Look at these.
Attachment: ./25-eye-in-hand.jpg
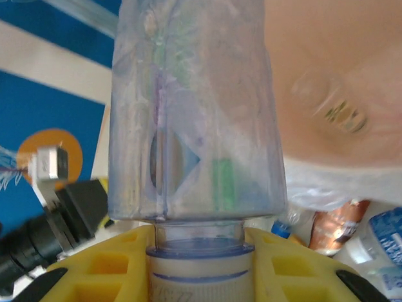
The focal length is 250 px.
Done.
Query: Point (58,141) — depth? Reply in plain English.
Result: Approximately 66.6 cm.
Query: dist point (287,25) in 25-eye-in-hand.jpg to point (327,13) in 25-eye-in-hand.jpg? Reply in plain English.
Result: approx 4.3 cm
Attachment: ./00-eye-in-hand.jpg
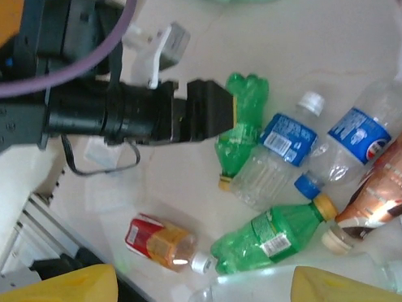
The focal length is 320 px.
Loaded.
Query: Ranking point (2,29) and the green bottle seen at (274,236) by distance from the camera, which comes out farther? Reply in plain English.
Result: I'd go with point (2,29).
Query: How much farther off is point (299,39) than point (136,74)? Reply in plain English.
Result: Something like 13.5 cm.
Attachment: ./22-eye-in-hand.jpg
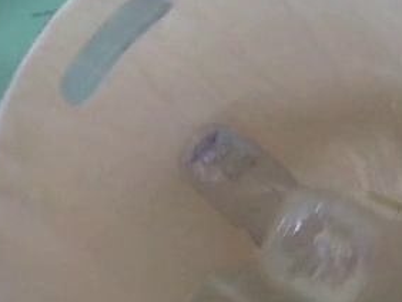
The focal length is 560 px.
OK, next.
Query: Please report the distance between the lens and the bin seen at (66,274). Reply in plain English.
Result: Close to 32.0 cm.
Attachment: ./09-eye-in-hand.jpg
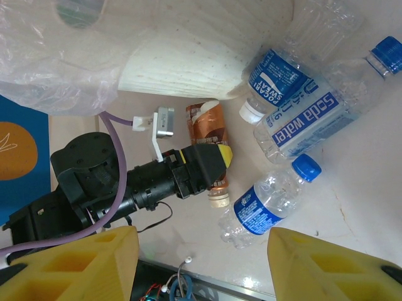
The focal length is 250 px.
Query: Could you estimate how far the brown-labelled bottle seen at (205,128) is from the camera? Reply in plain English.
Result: I'd estimate 35.7 cm.
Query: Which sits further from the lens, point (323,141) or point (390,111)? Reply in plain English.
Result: Point (323,141) is further away.
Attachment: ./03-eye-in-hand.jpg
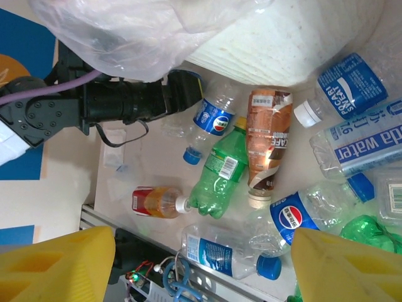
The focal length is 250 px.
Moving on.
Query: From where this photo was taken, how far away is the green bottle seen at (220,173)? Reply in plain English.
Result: It's 36.1 cm away.
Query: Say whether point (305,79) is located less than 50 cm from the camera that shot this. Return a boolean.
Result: True
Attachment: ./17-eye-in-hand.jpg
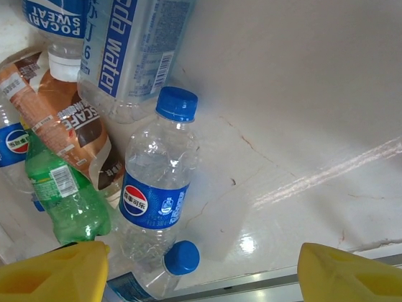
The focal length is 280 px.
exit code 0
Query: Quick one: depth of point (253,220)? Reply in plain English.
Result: 25.3 cm from the camera.
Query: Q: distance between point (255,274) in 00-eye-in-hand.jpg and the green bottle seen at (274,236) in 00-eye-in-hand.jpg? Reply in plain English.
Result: Roughly 5.0 cm.
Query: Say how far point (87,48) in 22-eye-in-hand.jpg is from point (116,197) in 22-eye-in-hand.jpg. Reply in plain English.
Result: ~10.5 cm
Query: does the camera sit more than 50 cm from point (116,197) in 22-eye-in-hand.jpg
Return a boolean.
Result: False
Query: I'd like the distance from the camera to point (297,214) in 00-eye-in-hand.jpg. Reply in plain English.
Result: It's about 37.2 cm away.
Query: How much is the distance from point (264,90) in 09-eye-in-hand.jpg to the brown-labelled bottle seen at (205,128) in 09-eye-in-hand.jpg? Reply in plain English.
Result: 10.4 cm
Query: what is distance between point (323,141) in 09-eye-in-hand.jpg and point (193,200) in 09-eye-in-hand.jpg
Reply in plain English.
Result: The distance is about 25.5 cm.
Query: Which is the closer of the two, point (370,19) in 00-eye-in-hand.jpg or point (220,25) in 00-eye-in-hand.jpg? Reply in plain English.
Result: Point (370,19) in 00-eye-in-hand.jpg sits closer.
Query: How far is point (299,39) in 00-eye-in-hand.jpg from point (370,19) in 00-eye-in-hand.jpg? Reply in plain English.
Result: Somewhere around 9.5 cm.
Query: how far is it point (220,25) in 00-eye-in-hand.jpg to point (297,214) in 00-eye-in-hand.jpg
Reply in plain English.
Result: The distance is about 35.5 cm.
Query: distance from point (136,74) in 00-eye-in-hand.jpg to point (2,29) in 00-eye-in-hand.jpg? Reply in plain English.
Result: Looks like 37.3 cm.
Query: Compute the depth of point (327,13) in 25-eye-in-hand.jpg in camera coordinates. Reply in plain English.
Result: Depth: 28.5 cm.
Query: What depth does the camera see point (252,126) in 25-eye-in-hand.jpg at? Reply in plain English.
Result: 8.1 cm, roughly.
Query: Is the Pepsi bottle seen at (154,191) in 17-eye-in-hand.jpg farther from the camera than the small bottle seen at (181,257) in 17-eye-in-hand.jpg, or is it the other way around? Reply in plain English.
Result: The small bottle, it's more distant.
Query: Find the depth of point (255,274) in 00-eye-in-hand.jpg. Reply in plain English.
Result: 33.7 cm from the camera.
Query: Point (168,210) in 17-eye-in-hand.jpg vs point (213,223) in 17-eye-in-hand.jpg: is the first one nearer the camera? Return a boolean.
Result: True
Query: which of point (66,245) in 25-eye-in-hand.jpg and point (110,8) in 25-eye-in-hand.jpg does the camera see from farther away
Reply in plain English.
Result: Point (110,8) in 25-eye-in-hand.jpg sits farther back.
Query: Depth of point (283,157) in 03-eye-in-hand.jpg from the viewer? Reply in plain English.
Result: 35.5 cm.
